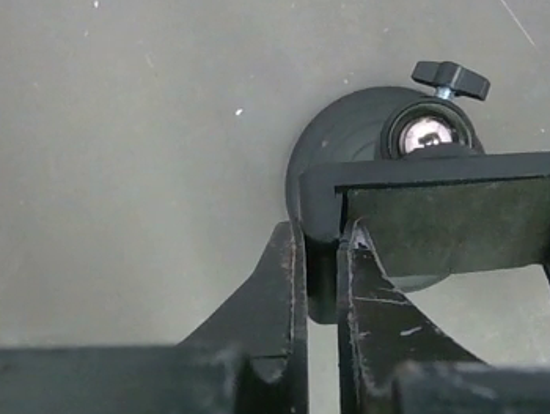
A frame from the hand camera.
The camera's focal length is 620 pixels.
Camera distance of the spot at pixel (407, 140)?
6.5 in

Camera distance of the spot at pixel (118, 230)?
13.6 in

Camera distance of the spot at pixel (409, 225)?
5.5 in

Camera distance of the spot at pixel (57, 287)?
13.6 in

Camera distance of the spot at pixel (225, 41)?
13.9 in

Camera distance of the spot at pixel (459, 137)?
6.5 in

